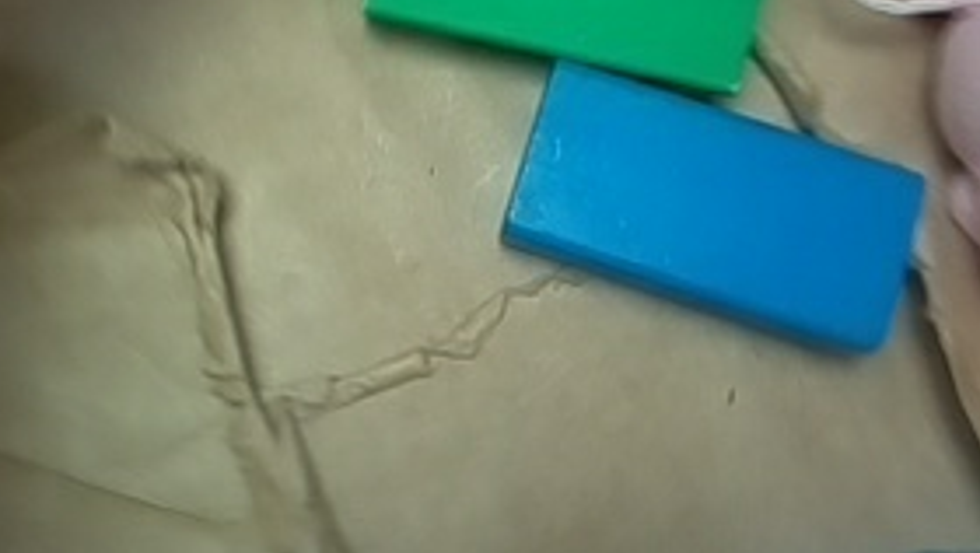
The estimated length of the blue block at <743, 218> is 0.060 m.
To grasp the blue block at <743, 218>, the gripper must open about 0.030 m.
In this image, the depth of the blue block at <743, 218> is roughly 0.178 m.
